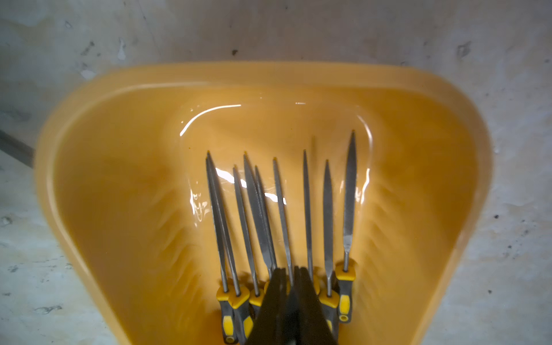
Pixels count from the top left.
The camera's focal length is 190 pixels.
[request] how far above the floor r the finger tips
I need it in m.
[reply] About 0.060 m
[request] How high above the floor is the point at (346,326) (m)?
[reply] About 0.020 m
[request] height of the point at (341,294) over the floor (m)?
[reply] About 0.017 m
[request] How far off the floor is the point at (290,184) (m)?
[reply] About 0.000 m
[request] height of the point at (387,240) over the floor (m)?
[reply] About 0.020 m
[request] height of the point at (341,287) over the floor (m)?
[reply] About 0.015 m
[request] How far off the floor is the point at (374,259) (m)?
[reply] About 0.017 m
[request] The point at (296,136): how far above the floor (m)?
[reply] About 0.000 m
